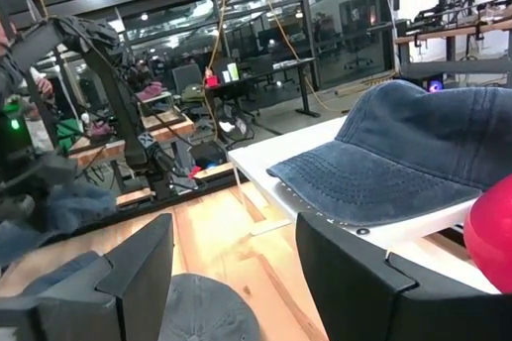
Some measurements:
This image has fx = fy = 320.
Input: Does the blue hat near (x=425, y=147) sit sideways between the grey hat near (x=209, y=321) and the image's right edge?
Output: Yes
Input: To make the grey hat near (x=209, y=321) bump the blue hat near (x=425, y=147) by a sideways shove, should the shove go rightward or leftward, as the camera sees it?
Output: Rightward
